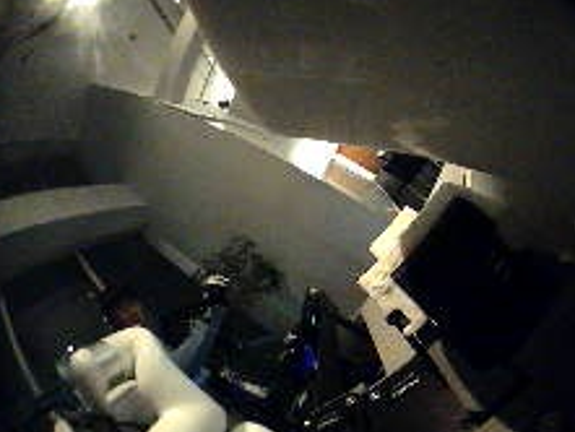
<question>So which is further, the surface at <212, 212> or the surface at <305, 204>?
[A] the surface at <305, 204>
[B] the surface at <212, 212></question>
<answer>B</answer>
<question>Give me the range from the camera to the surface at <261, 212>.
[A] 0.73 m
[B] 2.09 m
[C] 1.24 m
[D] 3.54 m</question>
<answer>B</answer>
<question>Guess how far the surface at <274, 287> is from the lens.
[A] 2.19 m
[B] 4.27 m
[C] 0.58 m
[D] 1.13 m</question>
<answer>A</answer>
